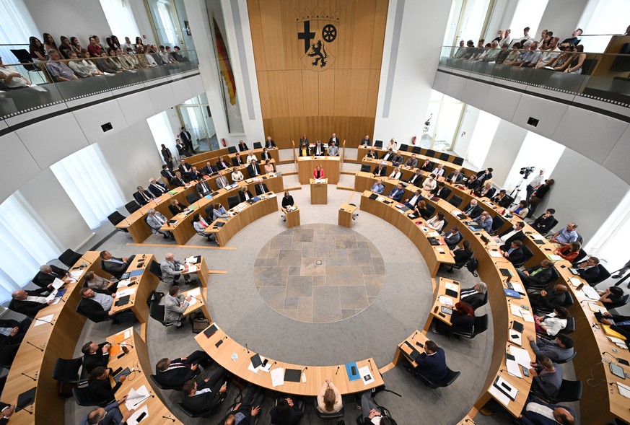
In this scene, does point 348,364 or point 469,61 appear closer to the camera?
point 348,364

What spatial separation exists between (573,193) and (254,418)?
11.1m

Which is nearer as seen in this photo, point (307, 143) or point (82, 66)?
point (82, 66)

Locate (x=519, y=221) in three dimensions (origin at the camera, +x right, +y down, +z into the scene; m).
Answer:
(6.20, 0.28, 7.63)

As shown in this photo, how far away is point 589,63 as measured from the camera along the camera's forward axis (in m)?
5.86

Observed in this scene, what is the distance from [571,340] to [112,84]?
12.9 meters

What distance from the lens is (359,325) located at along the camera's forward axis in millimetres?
6031

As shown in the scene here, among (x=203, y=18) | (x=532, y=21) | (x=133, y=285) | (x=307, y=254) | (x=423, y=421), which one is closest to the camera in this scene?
(x=423, y=421)

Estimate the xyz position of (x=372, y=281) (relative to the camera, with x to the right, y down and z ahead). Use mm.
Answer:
(1646, 1975, 7172)

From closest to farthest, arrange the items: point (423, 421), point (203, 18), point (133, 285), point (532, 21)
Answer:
point (423, 421) → point (133, 285) → point (532, 21) → point (203, 18)

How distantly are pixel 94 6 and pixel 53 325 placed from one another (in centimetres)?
1134

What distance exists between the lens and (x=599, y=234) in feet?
24.6

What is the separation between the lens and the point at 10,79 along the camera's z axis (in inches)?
200

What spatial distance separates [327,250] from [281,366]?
4200 millimetres

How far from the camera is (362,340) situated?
5.70 metres

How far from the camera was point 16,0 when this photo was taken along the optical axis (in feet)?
24.0

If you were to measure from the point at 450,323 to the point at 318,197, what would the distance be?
6659mm

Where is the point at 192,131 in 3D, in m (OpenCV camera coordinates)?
(-7.99, -5.26, 16.38)

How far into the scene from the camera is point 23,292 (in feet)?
17.2

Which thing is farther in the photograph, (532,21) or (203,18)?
(203,18)

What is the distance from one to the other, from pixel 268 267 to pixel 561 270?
7600 mm

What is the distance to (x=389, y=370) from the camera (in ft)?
16.7

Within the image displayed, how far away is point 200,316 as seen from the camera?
6109 mm
